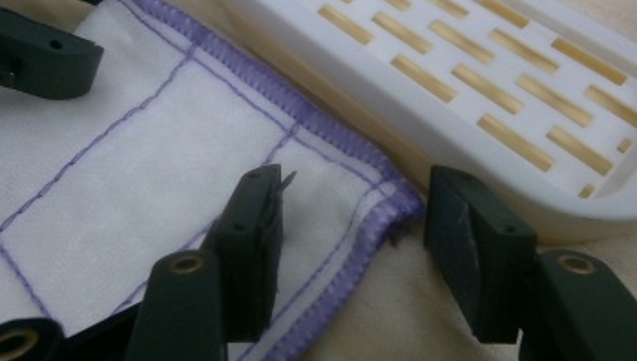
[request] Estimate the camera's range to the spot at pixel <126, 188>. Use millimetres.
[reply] 115 millimeters
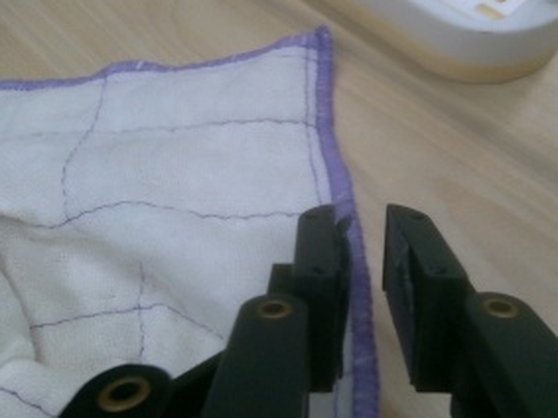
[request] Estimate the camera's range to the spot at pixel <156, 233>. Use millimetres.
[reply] 139 millimeters
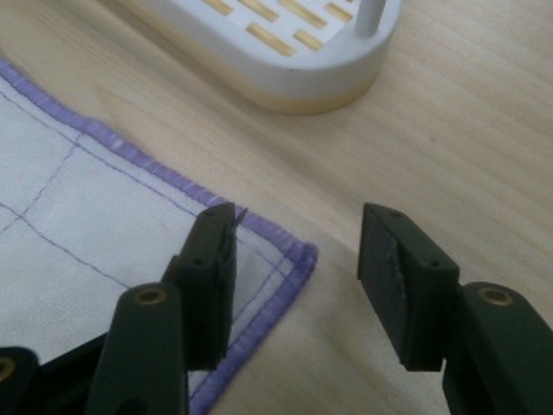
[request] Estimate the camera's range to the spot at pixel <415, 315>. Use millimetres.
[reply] 72 millimeters
